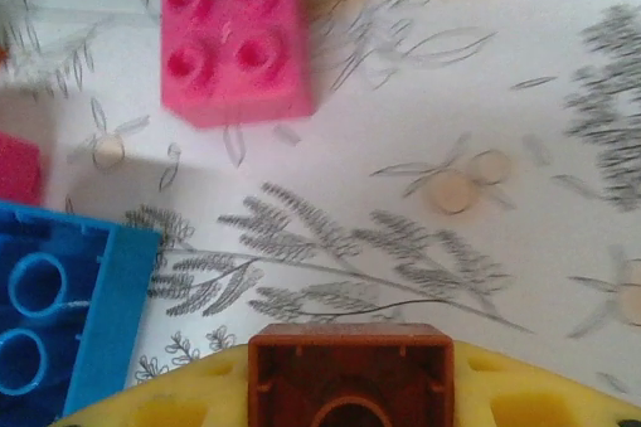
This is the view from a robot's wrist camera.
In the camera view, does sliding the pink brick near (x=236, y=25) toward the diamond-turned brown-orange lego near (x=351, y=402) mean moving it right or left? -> right
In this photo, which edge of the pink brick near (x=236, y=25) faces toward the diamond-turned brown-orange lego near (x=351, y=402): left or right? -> right
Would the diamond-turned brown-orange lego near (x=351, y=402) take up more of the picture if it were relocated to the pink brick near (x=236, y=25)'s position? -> no
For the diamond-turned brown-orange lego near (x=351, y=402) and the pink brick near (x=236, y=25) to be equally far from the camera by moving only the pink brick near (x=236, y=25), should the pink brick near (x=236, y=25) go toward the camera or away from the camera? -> toward the camera
